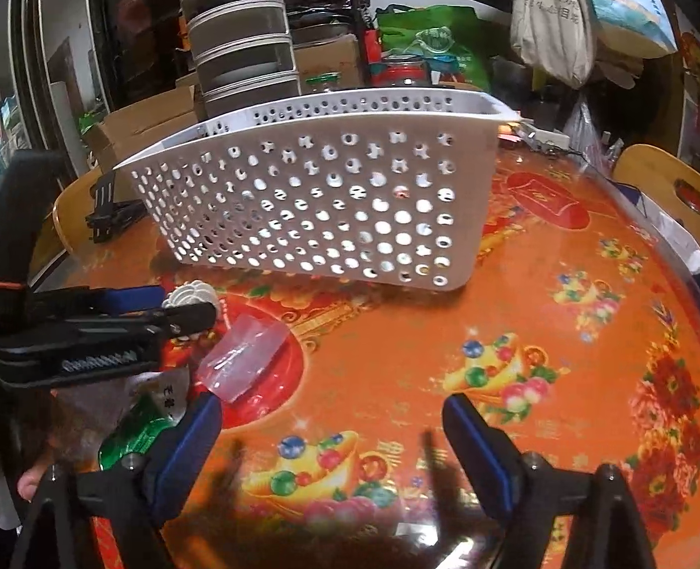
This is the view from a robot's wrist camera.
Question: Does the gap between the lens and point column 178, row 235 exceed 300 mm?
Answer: no

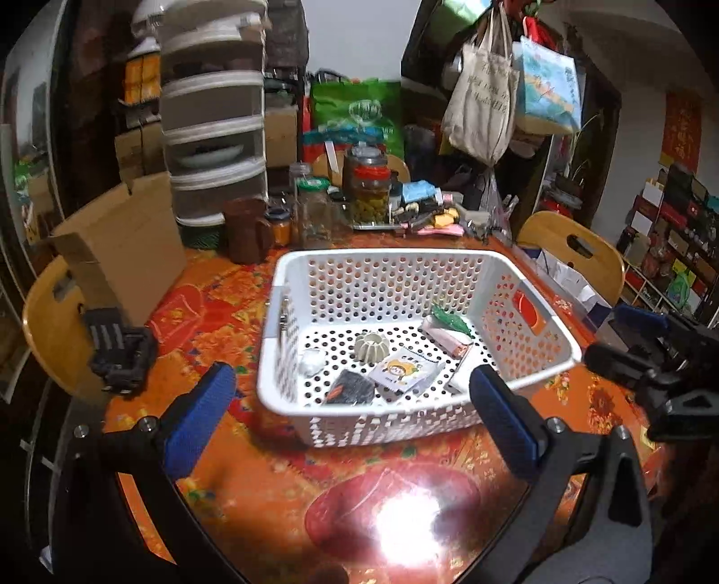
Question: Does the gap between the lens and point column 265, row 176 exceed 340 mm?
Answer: yes

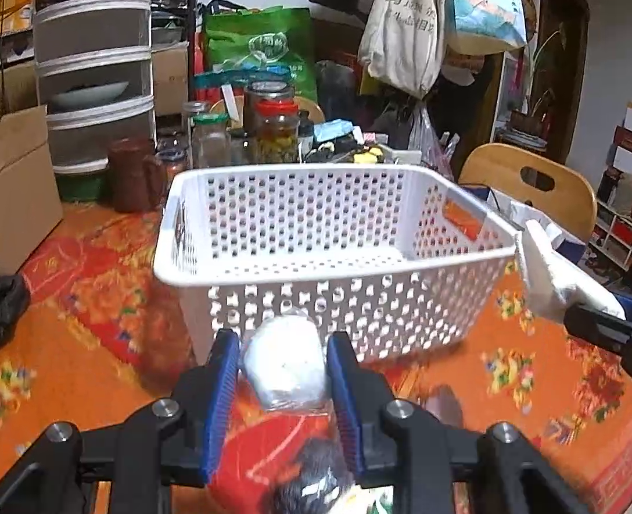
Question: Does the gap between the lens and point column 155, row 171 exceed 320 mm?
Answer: yes

